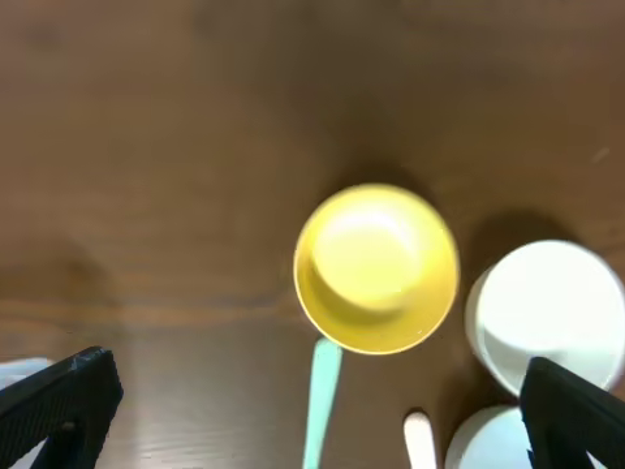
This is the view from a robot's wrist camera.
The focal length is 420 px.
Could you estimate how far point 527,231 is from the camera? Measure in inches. 14.4 inches.
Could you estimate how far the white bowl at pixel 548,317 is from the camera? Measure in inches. 14.0 inches.
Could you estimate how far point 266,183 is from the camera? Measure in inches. 13.8 inches.
